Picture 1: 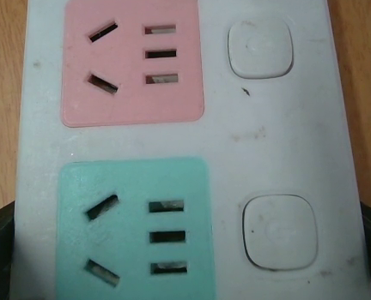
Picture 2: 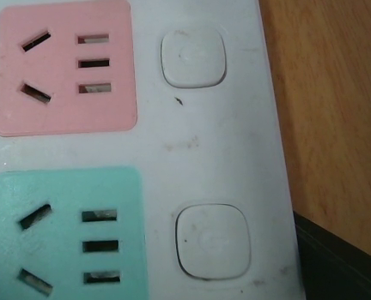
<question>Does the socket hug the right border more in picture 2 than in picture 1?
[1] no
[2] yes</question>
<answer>1</answer>
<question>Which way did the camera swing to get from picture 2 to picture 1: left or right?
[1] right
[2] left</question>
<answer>2</answer>
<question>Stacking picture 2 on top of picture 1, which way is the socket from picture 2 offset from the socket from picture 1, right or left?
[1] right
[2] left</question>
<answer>2</answer>
